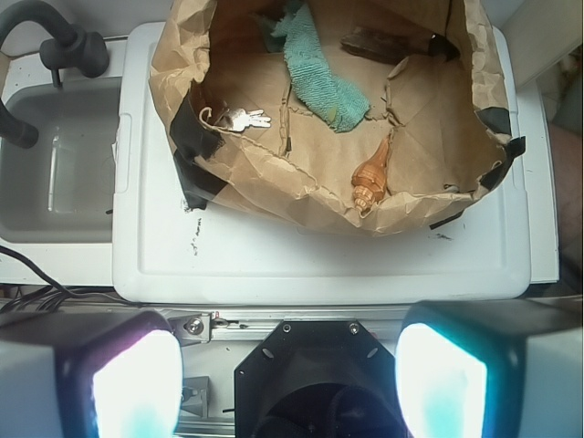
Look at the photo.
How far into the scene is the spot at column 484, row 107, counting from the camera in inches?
roughly 7.4 in
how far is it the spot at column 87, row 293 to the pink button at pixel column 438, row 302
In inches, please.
not in the image
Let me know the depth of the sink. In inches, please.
roughly 12.2 in
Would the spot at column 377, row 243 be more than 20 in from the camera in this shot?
no
